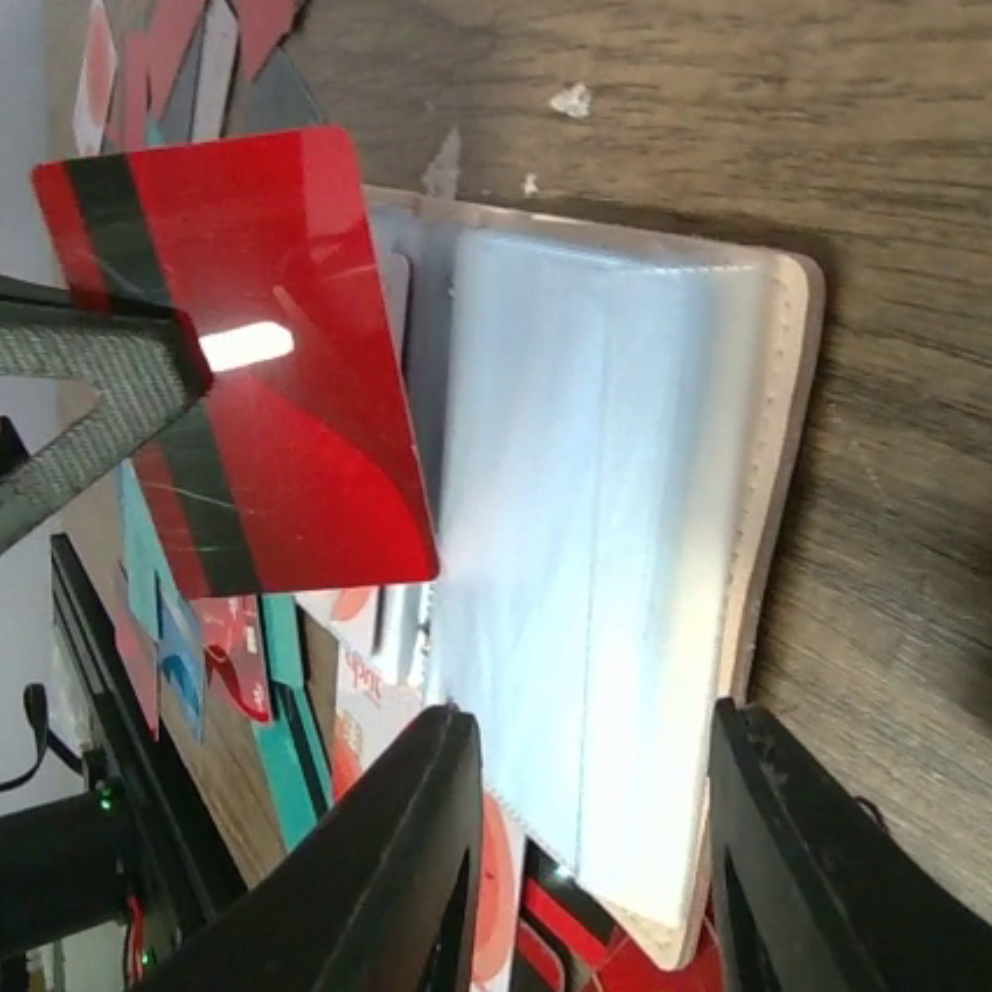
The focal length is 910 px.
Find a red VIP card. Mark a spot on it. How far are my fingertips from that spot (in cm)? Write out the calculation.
Where the fingertips would meet: pixel (594, 760), depth ≈ 9.5 cm
Red VIP card: pixel (243, 234), depth ≈ 15.0 cm
Ahead = object depth - fingertip depth = 15.0 - 9.5 = 5.5 cm
Right of the fingertips ≈ -5.7 cm
Down from the fingertips ≈ -6.7 cm
Distance = √(ahead² + right² + down²) = √(5.5² + (-5.7)² + (-6.7)²) = 10.4 cm
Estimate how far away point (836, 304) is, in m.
0.109
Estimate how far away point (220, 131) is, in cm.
28.7
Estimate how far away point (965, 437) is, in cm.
9.7
